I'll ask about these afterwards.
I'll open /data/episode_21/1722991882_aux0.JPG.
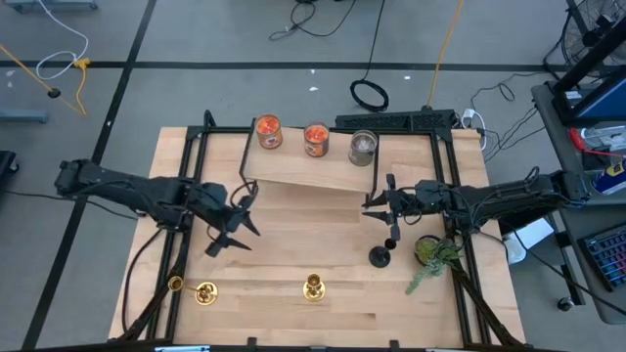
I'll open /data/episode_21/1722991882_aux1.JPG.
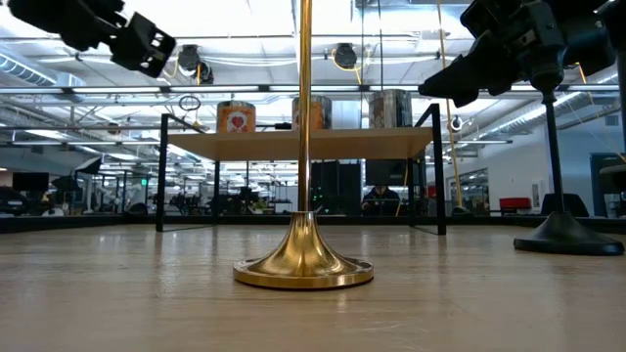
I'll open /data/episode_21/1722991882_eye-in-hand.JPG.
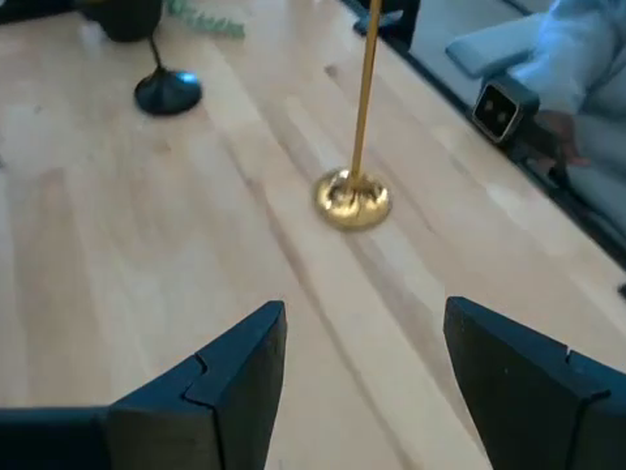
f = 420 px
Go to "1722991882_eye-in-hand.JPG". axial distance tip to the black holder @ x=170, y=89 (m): 0.358
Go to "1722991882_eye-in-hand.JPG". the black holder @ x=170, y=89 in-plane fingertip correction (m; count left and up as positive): (0.167, 0.053)
